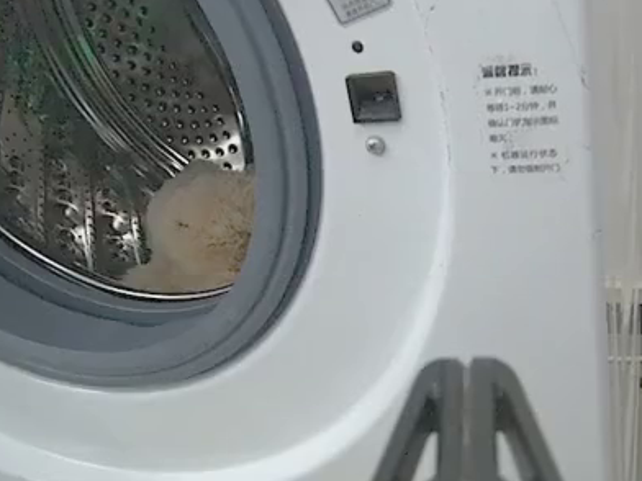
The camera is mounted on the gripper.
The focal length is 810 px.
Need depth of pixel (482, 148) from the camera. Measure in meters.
Around 0.340 m.
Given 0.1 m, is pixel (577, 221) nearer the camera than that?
no
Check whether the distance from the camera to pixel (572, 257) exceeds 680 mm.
no
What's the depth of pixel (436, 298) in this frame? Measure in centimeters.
I'd say 38.3 cm.
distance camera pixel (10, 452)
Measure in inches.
Somewhere near 22.8 in.
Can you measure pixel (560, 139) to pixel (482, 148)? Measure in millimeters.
Roughly 33 mm.
